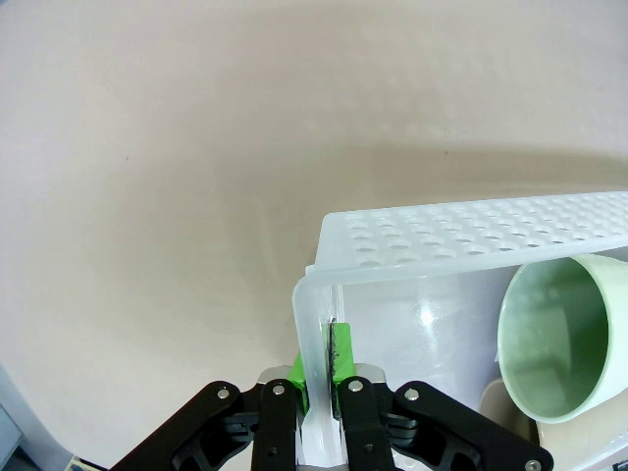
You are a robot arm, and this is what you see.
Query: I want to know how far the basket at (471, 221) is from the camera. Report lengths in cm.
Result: 13.0
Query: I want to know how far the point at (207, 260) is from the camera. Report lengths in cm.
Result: 21.6
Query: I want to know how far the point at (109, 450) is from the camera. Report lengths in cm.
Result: 36.1
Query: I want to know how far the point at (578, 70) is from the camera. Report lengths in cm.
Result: 14.3
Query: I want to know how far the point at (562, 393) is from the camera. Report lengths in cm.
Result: 15.6
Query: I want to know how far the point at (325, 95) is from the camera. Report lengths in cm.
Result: 16.9
